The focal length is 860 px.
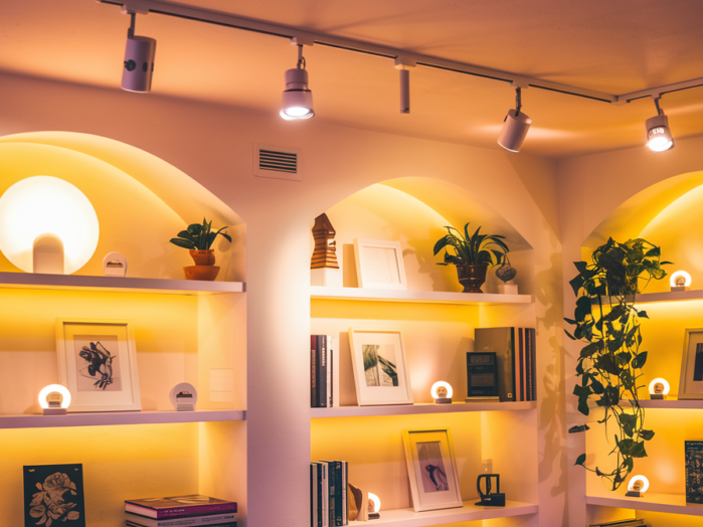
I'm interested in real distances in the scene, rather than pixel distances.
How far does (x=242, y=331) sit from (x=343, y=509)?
1.00m

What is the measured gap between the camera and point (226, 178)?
3.83 metres

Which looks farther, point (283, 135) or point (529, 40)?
point (283, 135)

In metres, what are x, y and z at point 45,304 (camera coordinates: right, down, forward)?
(-1.34, 0.18, 3.77)

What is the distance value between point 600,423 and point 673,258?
3.41 feet

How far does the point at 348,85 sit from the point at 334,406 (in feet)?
5.06

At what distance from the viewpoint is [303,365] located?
3.98m

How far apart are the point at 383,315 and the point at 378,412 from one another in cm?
73

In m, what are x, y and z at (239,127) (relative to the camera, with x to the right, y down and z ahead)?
(-0.51, -0.62, 3.89)

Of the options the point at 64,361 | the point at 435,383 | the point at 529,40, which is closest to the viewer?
the point at 529,40

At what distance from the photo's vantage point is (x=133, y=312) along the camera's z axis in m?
3.99

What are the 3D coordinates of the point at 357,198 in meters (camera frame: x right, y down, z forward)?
(0.03, -0.36, 4.80)

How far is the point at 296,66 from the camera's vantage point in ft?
10.8

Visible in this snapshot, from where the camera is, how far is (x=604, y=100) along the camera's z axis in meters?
3.79

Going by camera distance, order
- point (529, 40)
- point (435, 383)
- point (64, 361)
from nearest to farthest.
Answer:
point (529, 40)
point (64, 361)
point (435, 383)

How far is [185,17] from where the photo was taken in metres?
2.79

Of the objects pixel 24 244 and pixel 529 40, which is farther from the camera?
pixel 24 244

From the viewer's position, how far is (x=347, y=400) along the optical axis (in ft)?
15.0

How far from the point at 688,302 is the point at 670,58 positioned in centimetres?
202

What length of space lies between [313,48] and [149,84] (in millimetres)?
661

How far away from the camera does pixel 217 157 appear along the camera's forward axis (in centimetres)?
381

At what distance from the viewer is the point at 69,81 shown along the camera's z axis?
11.3ft

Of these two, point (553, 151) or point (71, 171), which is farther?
point (553, 151)
